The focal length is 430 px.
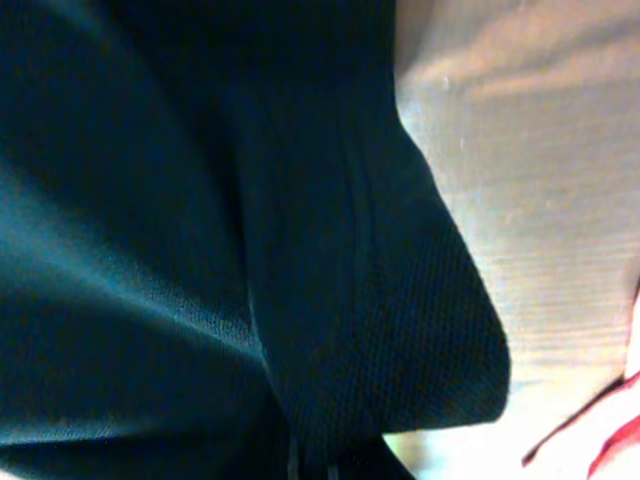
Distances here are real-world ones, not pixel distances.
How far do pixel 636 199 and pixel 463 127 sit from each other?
78 millimetres

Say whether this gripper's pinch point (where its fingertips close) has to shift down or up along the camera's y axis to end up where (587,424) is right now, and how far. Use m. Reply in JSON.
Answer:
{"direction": "down", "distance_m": 0.082}

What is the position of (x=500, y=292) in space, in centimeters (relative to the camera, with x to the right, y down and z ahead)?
(8.7, 2.5, 21.0)

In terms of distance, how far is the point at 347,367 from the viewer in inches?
3.42

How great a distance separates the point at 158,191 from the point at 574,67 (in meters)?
0.15

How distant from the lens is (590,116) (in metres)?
0.15

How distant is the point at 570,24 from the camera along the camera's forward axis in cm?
13.2

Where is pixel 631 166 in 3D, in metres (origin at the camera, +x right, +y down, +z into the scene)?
(0.115, -0.027, 0.161)

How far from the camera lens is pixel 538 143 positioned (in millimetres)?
158

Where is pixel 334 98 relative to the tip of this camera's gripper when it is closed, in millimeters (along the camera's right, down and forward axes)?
(7, -82, 50)

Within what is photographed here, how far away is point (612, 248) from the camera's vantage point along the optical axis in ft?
0.61

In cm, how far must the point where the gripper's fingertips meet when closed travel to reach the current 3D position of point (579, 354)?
20.4

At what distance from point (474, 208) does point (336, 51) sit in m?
0.08

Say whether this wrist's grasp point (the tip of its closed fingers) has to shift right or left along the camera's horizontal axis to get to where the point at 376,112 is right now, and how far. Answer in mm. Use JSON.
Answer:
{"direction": "right", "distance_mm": 21}

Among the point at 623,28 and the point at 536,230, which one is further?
the point at 536,230

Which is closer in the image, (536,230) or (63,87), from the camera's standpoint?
(63,87)

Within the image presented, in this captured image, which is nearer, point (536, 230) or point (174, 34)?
point (174, 34)

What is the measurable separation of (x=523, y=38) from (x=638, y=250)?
4.41 inches

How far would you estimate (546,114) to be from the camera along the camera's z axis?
150 millimetres

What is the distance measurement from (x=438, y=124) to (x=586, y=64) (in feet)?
0.16

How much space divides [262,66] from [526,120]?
0.307ft

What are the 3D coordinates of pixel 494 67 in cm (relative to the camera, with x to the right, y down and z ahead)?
(5.6, -5.6, 14.1)

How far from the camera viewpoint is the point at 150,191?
159 millimetres

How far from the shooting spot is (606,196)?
17.1cm

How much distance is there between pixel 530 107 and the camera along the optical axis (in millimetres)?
149
